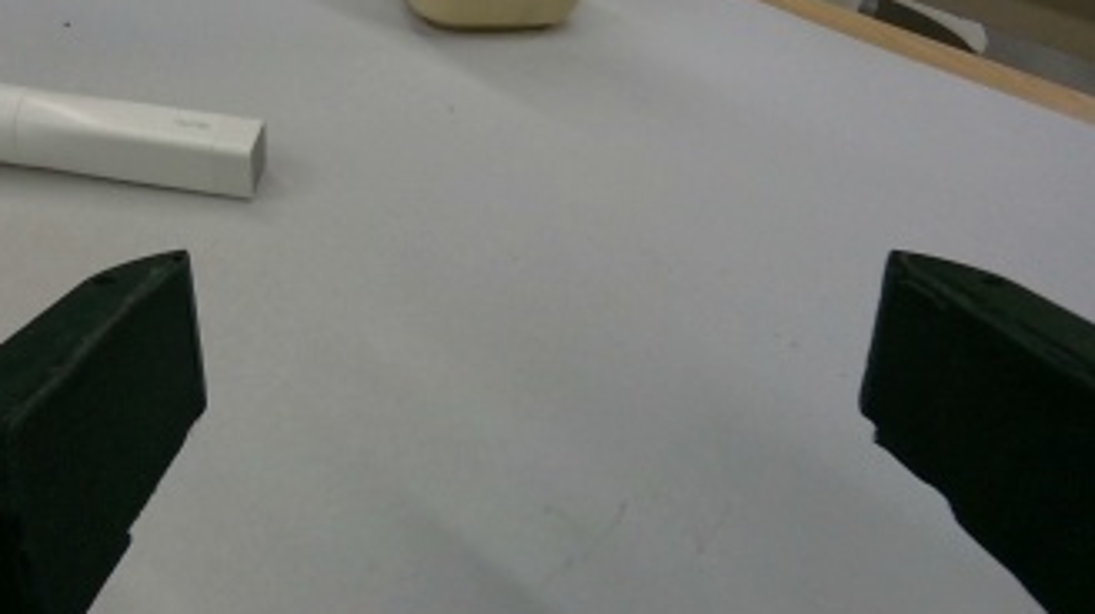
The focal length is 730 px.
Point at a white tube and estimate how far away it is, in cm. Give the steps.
Position in the image: (135, 141)
Edge pixels: (102, 174), (112, 101)
Size in pixels = √((112 − 102)² + (174 − 101)²) = 74 px
Physical size ≈ 2.2 cm
Distance = focal length × physical size ÷ size in pixels = 730 × 2.2 ÷ 74 = 21.7 cm
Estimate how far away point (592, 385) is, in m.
0.19
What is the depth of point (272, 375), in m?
0.18
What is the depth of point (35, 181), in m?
0.22
